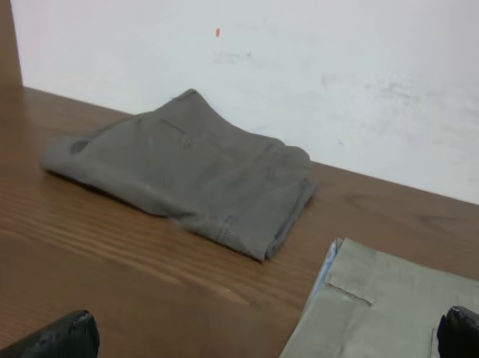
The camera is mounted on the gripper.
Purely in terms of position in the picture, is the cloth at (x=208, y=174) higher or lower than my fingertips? higher
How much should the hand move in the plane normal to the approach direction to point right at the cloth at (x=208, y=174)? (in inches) left by 2.9 inches / down by 3.7 inches
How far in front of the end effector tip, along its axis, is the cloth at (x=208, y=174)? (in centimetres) 34.3 centimetres
